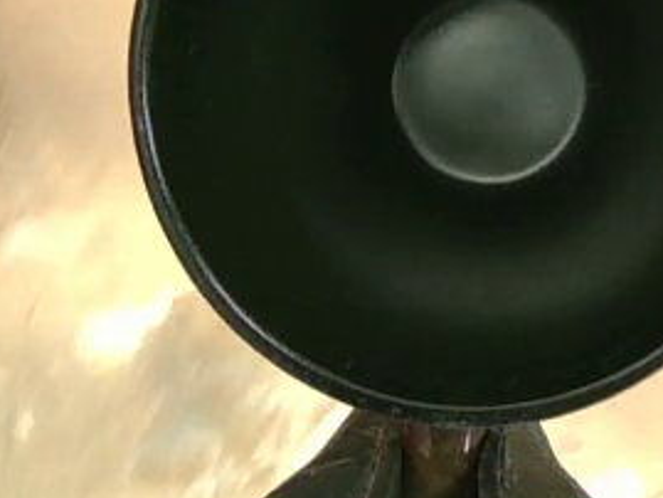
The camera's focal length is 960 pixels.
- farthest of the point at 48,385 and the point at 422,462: the point at 48,385
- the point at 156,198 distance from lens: 99 millimetres
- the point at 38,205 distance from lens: 321 millimetres
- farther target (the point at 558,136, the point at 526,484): the point at 558,136
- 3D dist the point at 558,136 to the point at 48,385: 220 millimetres
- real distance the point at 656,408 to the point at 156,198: 293 millimetres
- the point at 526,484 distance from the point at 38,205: 253 millimetres
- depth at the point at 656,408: 349 millimetres
